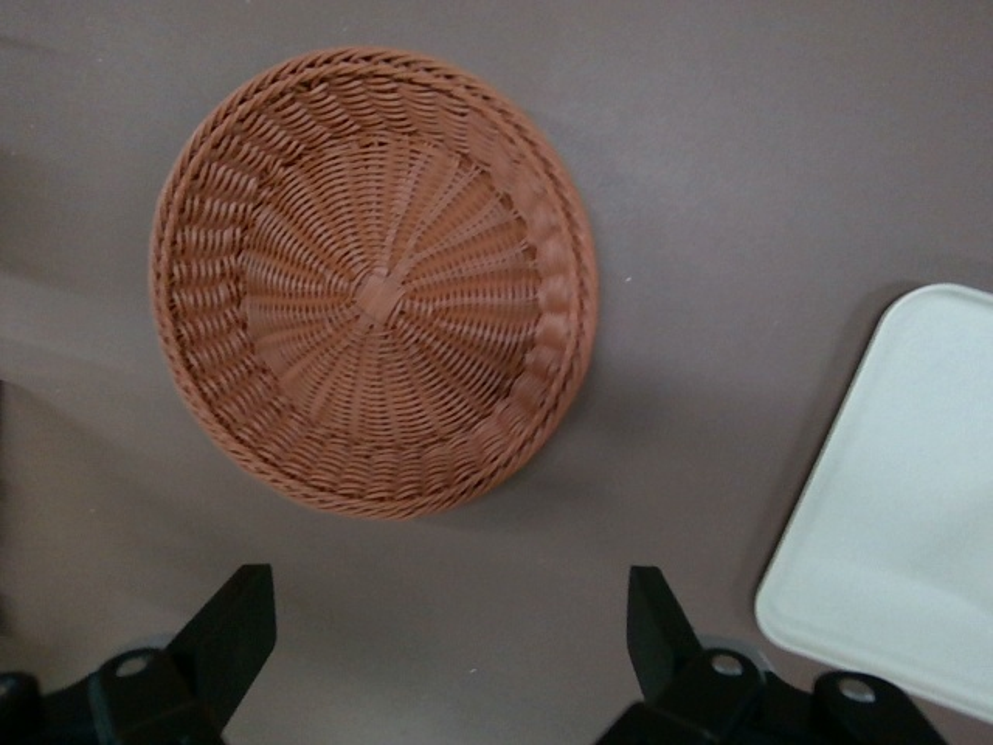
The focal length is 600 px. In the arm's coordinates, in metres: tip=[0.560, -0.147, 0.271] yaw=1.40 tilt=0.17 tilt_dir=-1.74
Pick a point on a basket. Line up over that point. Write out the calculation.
Basket: at (373, 280)
Spot straight below the gripper: (537, 408)
Error right in the picture ≈ -0.119 m
Error up in the picture ≈ 0.079 m
Picture right, in the arm's axes = (cos(yaw), sin(yaw)) = (cos(1.40), sin(1.40)) = (0.170, 0.985)
Picture up, in the arm's axes = (-sin(yaw), cos(yaw)) = (-0.985, 0.170)
Move = error right * picture right + error up * picture up = -0.119 * (0.170, 0.985) + 0.079 * (-0.985, 0.170) = (-0.098, -0.104) m
Target = tip + move = (0.560, -0.147) + (-0.098, -0.104) = (0.462, -0.251) m
Distance to move = sqrt((-0.098)^2 + (-0.104)^2) = 0.143 m
Already lined up (within 0.02 m)? 0.143 >= 0.02, so no
